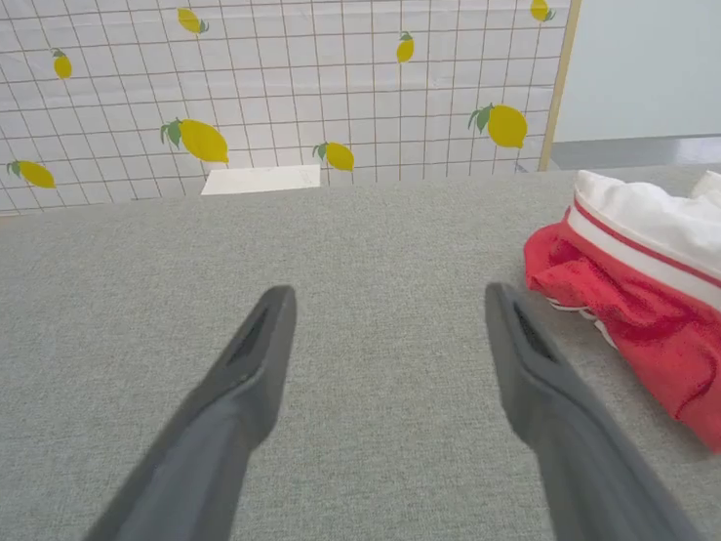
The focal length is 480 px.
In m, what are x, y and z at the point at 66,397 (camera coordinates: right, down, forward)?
(-0.162, 0.070, 0.263)

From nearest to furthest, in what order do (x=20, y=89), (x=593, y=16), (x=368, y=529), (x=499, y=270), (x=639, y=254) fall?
(x=368, y=529) < (x=639, y=254) < (x=499, y=270) < (x=20, y=89) < (x=593, y=16)

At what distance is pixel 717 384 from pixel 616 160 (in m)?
1.175

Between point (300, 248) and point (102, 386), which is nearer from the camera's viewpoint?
point (102, 386)

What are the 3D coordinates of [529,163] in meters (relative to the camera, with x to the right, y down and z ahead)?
(0.356, -0.228, 0.991)

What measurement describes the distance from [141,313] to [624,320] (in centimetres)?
28.7

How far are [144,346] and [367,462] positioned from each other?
0.507 ft

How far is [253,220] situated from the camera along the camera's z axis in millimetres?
404

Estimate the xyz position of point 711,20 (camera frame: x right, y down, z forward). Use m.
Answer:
(0.780, -0.557, 1.004)

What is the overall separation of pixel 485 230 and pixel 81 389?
0.949 ft

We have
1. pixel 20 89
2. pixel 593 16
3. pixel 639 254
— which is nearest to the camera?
pixel 639 254

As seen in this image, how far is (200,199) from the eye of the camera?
44.8cm

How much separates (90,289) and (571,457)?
348mm

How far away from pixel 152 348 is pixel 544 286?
0.760 feet

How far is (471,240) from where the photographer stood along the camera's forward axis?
1.176ft

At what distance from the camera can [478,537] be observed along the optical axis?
0.199 metres

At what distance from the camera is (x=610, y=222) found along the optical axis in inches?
9.75

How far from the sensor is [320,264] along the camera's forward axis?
13.44 inches

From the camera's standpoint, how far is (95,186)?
961 mm

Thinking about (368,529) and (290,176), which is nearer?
(368,529)

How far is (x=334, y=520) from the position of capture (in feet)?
0.677

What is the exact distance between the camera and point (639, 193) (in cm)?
24.6

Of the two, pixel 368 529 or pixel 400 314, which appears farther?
pixel 400 314
